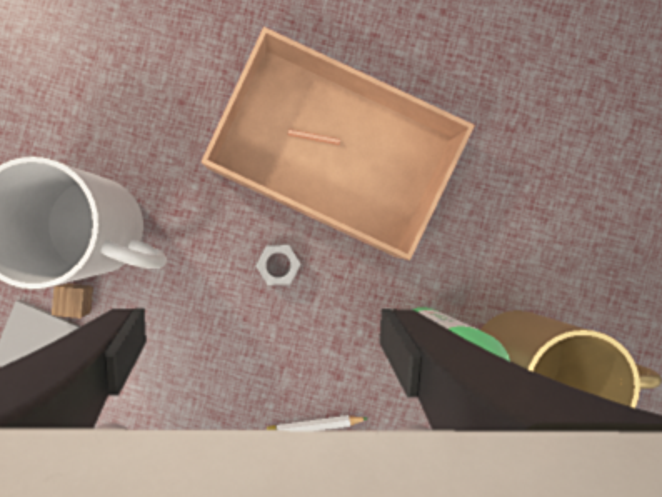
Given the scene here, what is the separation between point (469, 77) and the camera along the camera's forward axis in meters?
0.438

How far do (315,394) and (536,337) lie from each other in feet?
0.581

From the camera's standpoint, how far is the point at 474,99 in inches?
17.28

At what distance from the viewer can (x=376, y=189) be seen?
42.7 cm

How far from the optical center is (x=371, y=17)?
425mm

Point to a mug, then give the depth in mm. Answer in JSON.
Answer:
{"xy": [54, 224], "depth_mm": 391}

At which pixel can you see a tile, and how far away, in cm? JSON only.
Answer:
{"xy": [29, 332], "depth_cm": 38.8}

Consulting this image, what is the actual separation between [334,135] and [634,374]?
27.4 cm

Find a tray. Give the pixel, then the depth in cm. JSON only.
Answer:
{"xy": [351, 175], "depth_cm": 42.4}

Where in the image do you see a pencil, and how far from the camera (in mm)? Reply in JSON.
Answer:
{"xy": [319, 424], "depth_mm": 421}

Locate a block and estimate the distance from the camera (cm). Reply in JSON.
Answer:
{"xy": [72, 301], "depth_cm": 37.6}

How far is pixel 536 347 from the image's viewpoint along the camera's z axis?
36.4 cm

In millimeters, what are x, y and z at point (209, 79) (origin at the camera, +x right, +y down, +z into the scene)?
(-105, -145, 409)

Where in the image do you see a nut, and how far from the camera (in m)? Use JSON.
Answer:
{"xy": [284, 277], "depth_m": 0.406}

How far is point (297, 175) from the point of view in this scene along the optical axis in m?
0.418

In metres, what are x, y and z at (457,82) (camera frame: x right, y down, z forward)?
(0.103, -0.141, 0.437)

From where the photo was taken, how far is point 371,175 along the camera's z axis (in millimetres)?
426

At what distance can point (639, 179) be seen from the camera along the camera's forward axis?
459mm
